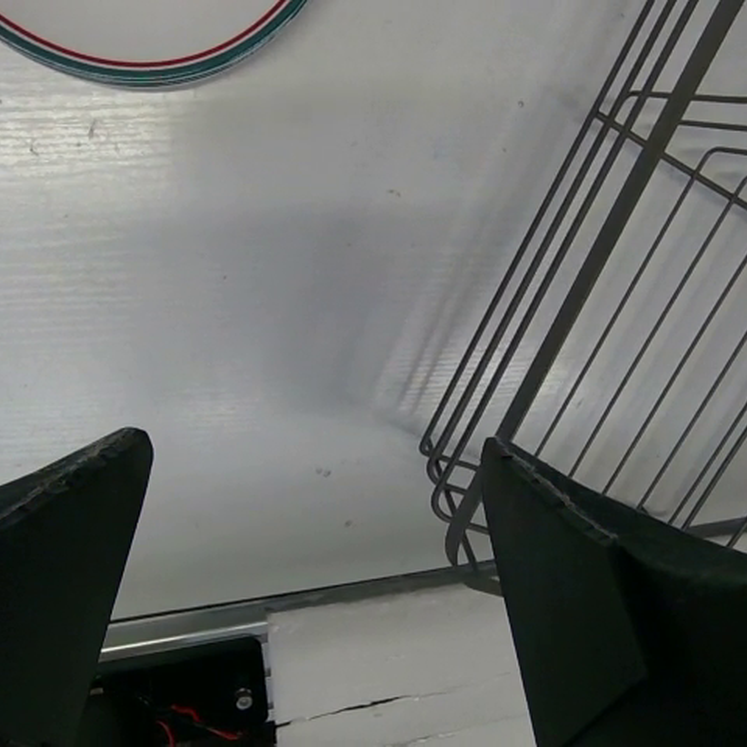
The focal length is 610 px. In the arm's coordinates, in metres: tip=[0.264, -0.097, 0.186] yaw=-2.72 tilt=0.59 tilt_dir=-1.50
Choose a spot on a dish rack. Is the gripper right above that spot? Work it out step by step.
Dish rack: at (649, 350)
Where the gripper would land: (248, 303)
Error right in the picture: about 0.242 m
Error up in the picture: about -0.037 m
Picture right, in the arm's axes = (cos(yaw), sin(yaw)) = (cos(-2.72), sin(-2.72)) = (-0.912, -0.409)
Picture up, in the arm's axes = (-sin(yaw), cos(yaw)) = (0.409, -0.912)
Move = error right * picture right + error up * picture up = 0.242 * (-0.912, -0.409) + (-0.037) * (0.409, -0.912) = (-0.236, -0.065) m
Target = tip + move = (0.264, -0.097) + (-0.236, -0.065) = (0.028, -0.162) m
Distance to move = sqrt((-0.236)^2 + (-0.065)^2) = 0.245 m
Lined up (within 0.02 m)? 0.245 >= 0.02, so no
